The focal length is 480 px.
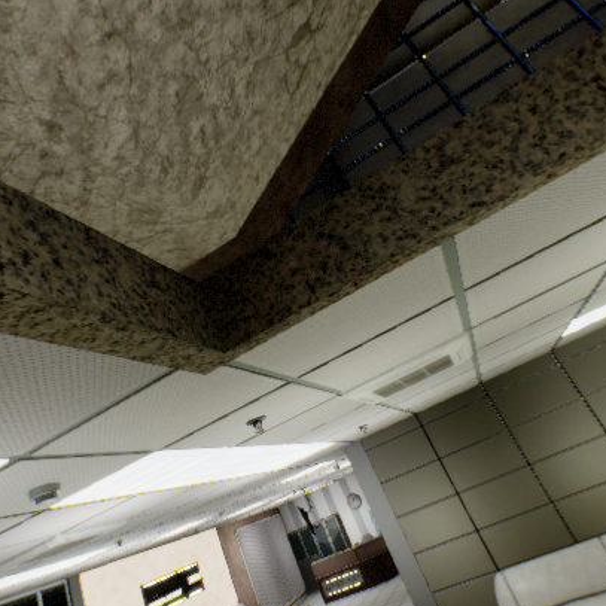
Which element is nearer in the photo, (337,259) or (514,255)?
(337,259)

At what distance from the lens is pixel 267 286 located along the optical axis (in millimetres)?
1663

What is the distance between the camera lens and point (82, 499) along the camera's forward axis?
3.28m

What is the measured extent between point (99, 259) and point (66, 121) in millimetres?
372

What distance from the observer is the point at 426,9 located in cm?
214

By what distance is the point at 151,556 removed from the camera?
11888 mm

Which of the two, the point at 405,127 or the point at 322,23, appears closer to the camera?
the point at 322,23

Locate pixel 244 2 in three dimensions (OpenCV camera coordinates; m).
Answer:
(-0.15, -0.75, 1.18)

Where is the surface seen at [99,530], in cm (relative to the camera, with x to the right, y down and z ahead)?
(-212, 235, 472)

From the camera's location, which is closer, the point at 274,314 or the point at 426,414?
the point at 274,314

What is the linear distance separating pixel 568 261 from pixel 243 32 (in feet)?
7.72

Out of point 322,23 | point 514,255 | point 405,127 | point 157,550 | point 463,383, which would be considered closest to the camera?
point 322,23

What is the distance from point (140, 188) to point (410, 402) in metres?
5.13

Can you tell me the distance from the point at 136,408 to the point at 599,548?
6.34 m

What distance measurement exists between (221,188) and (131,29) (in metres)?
0.53

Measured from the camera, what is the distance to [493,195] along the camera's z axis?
148cm

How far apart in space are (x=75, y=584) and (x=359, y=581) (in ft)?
28.9

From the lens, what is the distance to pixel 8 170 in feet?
3.28

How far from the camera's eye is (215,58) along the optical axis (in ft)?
3.90

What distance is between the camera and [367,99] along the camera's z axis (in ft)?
6.62

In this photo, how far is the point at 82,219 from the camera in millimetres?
1225

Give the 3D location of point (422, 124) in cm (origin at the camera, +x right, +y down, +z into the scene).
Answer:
(47, -72, 200)

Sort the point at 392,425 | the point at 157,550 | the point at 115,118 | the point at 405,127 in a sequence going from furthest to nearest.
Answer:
1. the point at 157,550
2. the point at 392,425
3. the point at 405,127
4. the point at 115,118
